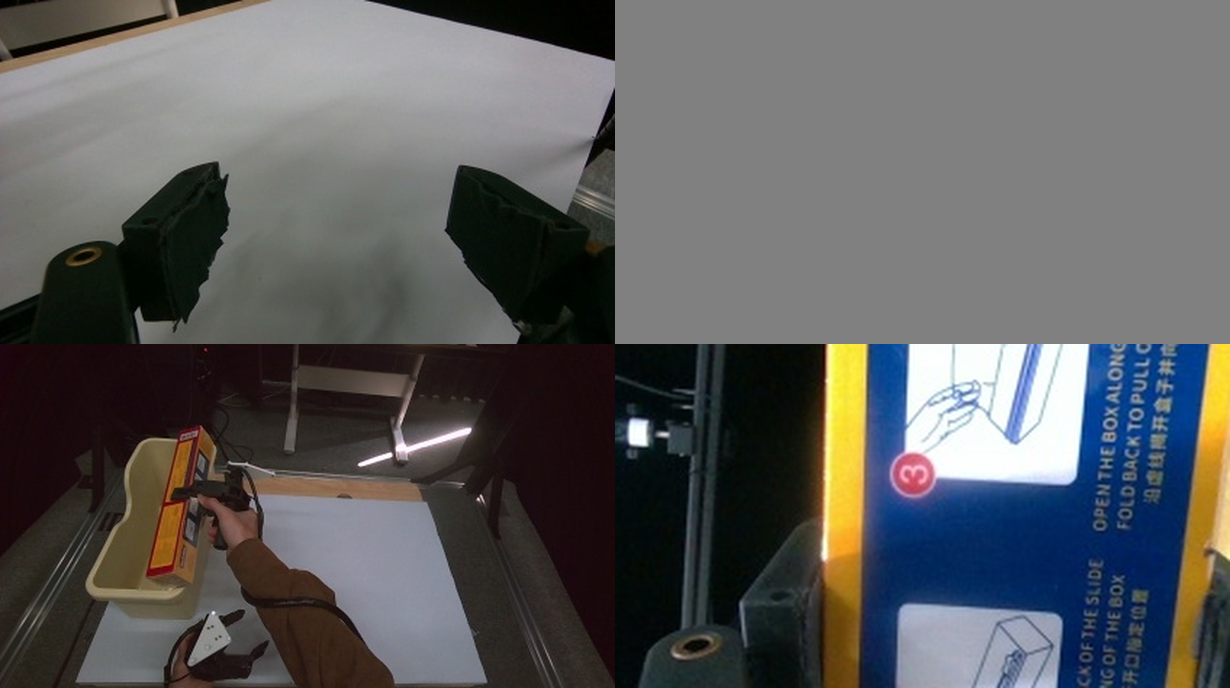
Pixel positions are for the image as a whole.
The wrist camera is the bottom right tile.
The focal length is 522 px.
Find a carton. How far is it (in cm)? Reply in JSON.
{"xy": [1028, 529], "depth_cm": 7.9}
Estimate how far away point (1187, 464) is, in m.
0.075
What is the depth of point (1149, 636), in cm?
8.0
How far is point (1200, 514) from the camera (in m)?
0.076
